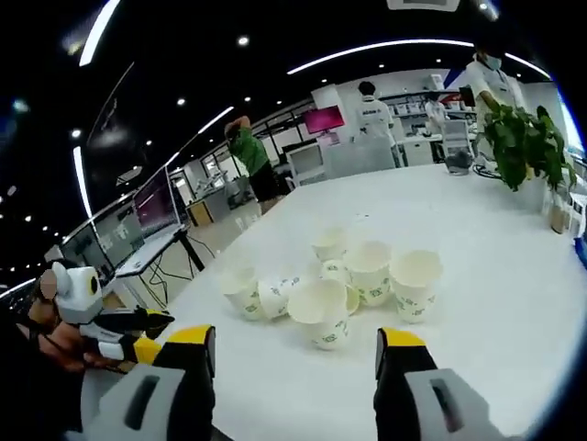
Prompt: How wide does the hand have to open to take the paper cup at (x=328, y=243) in millimetres?
Response: 54

Prompt: The paper cup at (x=328, y=243) — depth in millimetres?
Response: 324

